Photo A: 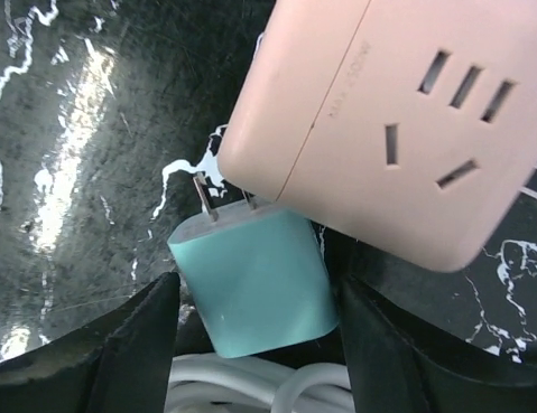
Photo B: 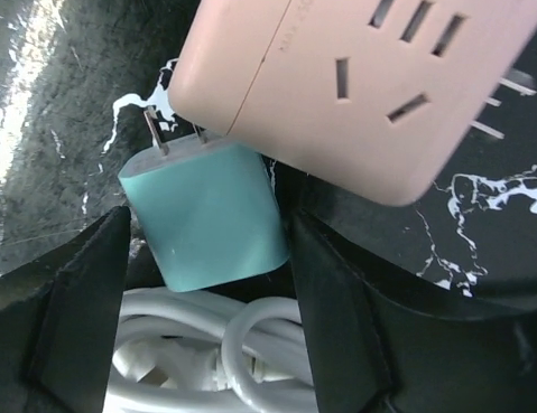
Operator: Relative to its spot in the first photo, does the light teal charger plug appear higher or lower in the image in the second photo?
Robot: higher
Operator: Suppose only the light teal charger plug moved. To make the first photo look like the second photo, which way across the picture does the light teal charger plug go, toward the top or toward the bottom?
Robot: toward the top
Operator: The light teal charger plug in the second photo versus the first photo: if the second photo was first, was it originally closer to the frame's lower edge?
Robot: no
